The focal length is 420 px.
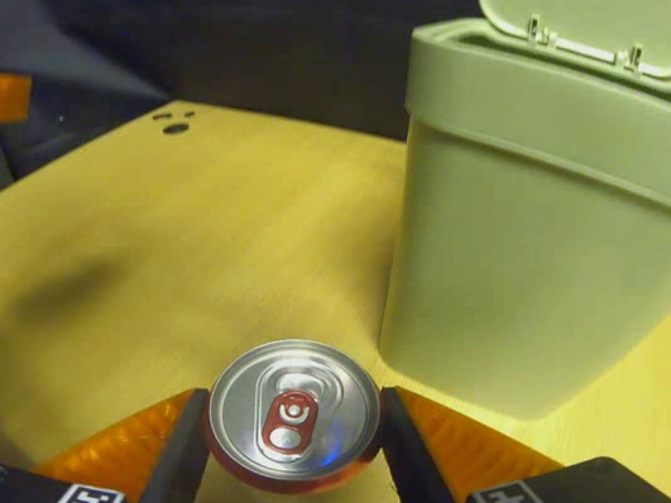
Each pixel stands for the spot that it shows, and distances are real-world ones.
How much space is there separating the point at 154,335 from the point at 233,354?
0.277 ft

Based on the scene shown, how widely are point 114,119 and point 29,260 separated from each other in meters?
0.547

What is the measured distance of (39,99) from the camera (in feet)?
2.241

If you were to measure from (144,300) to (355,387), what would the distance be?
0.339m

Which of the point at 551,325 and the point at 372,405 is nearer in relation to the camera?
the point at 372,405

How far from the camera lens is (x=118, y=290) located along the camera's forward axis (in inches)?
15.95

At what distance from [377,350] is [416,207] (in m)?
0.182

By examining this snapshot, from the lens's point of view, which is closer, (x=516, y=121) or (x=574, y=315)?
(x=516, y=121)

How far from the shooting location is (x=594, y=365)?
221 mm

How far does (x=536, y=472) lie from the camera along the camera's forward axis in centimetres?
8.5

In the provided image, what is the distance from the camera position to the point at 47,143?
2.542 ft

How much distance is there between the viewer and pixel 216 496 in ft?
0.796

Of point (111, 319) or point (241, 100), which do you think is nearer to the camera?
point (111, 319)

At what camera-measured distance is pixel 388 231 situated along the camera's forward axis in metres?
0.497

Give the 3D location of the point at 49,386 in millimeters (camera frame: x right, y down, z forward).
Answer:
(-266, 152, 297)

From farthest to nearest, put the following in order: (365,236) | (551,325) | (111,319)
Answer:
(365,236), (111,319), (551,325)

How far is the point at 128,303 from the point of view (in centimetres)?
39.1

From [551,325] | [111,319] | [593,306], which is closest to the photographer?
[593,306]

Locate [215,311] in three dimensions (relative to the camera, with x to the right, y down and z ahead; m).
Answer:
(-0.119, 0.069, 0.391)

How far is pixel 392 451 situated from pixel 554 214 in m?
0.145

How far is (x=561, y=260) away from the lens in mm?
196

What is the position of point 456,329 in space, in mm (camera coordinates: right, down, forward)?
(86, 62, 274)

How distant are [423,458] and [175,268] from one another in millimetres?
400
